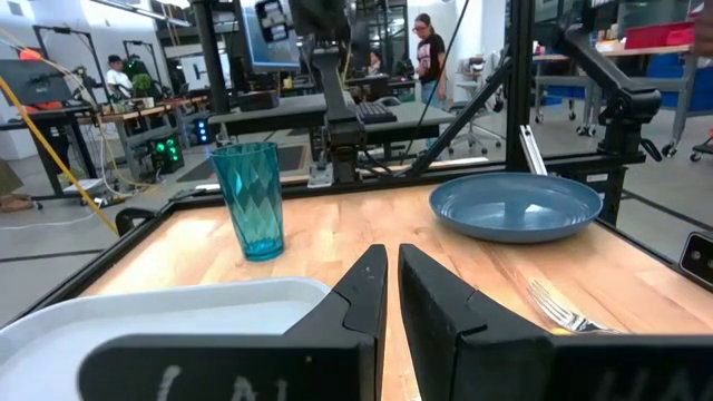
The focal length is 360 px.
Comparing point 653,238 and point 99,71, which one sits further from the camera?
point 99,71

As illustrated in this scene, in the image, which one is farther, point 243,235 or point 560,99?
point 560,99

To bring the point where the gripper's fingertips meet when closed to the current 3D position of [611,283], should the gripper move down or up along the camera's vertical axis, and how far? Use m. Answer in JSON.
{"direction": "down", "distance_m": 0.068}

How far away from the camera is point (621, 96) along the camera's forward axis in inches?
28.54

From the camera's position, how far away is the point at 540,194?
0.609 m

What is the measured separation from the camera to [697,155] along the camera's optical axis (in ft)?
11.246

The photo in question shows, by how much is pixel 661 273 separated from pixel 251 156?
0.500 metres

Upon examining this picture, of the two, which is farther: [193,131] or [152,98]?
[193,131]

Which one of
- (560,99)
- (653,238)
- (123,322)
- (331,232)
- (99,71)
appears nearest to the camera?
(123,322)

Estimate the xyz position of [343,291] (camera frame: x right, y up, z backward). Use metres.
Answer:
(-0.003, -0.018, -0.075)

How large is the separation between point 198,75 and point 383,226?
578.3cm

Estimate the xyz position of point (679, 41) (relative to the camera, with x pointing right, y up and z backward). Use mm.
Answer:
(3008, 1527, -3357)

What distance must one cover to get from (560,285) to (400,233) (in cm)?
23.4

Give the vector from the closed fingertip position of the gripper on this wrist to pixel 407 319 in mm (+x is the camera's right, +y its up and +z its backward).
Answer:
(3, -11, 14)

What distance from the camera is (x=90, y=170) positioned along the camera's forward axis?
4.191 m

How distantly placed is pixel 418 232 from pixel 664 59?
14.881 feet

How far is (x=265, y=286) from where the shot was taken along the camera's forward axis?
420 mm

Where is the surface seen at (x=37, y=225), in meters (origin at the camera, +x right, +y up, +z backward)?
(-3.019, -0.202, -3.340)

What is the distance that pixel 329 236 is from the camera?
0.573 m

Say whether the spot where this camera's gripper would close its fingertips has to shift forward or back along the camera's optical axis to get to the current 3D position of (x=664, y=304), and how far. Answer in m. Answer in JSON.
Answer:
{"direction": "forward", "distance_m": 0.242}

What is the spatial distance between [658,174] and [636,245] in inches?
138.79

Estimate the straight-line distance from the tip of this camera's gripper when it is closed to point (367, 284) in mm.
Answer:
32

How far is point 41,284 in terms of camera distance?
228.1 centimetres

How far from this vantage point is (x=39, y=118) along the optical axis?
3565 millimetres

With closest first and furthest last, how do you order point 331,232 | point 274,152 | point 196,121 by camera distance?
point 274,152, point 331,232, point 196,121

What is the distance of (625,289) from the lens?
14.93 inches

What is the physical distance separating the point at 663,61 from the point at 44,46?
6846 millimetres
